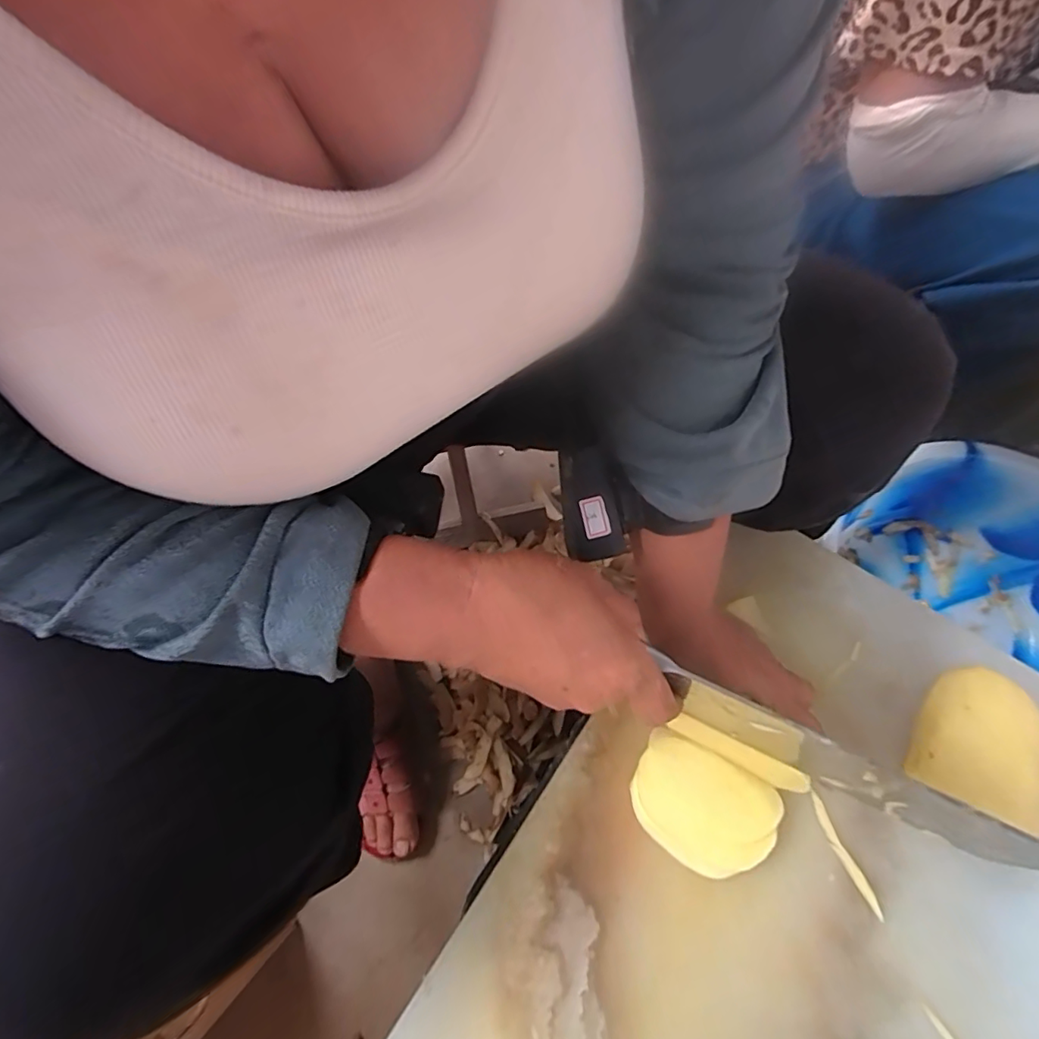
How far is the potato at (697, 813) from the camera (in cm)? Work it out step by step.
Endpoints: (634, 770), (773, 849)
Real size ≈ 10.8 cm
Apparent size = √((773 - 634)² + (849 - 770)²) = 160 px
Focal length ≈ 530 px
Depth = focal length × real size / apparent size = 530 × 10.8 / 160 = 35.8 cm
